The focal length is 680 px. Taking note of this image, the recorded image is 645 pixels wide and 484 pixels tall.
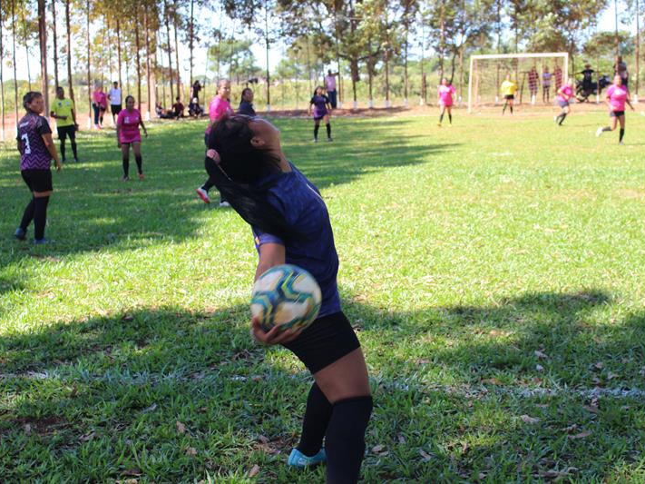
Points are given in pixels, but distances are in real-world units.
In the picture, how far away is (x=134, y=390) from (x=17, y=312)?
2.10 m

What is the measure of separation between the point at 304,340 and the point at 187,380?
6.81 ft

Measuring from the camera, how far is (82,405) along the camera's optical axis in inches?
163

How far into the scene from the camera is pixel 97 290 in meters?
6.44

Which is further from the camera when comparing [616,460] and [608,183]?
[608,183]

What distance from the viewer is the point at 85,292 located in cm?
638

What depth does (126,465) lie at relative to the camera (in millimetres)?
3500

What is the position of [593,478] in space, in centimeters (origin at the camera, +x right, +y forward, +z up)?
(130, 325, -113)

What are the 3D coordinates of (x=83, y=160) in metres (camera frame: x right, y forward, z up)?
(-6.51, 18.83, 2.23)

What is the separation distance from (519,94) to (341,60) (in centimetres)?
1227

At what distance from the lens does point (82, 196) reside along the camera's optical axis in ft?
40.3

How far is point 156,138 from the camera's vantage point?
2672 cm

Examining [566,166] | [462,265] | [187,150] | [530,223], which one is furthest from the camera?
[187,150]

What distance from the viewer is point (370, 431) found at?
3759 mm

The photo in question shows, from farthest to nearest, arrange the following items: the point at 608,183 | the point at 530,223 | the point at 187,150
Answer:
1. the point at 187,150
2. the point at 608,183
3. the point at 530,223

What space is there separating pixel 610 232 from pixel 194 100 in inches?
1348

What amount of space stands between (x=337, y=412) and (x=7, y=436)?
215 centimetres

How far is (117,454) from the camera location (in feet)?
11.8

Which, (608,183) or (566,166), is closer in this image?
(608,183)

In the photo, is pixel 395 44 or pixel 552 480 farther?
pixel 395 44

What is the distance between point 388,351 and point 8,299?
3.54 meters

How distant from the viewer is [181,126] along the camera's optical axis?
33105 millimetres

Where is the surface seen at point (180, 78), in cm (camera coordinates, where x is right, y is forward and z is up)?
(-915, 4422, 1050)
